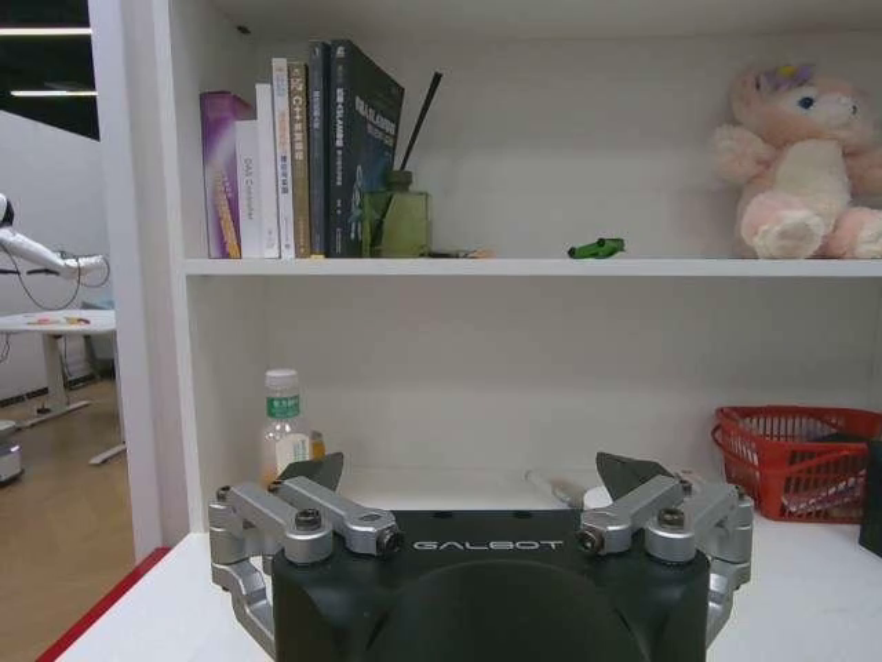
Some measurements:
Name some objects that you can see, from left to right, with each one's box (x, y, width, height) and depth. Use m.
white table: [0, 309, 125, 156], 2.943 m
white table: [61, 470, 821, 192], 0.568 m
book: [200, 91, 52, 168], 0.671 m
book: [236, 120, 27, 138], 0.689 m
book: [255, 84, 25, 174], 0.659 m
clear plastic bottle: [260, 368, 50, 117], 0.683 m
book: [271, 58, 24, 201], 0.653 m
book: [288, 62, 23, 196], 0.652 m
book: [309, 41, 20, 217], 0.644 m
book: [327, 40, 77, 218], 0.713 m
green glass bottle: [362, 171, 69, 87], 0.734 m
green toy: [568, 237, 56, 22], 0.734 m
pink plush toy: [712, 65, 170, 193], 0.706 m
red plastic basket: [712, 407, 170, 116], 0.696 m

